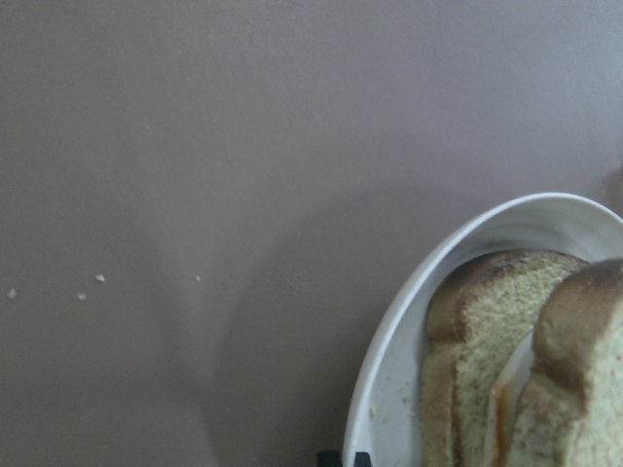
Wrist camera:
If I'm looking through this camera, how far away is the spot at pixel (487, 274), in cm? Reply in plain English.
The depth is 17.9 cm.
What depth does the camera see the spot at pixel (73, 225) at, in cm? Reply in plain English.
About 16.9 cm from the camera.
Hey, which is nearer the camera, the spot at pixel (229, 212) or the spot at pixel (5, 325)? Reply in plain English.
The spot at pixel (5, 325), I think.
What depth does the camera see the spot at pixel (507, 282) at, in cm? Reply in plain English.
Somewhere near 17.8 cm.
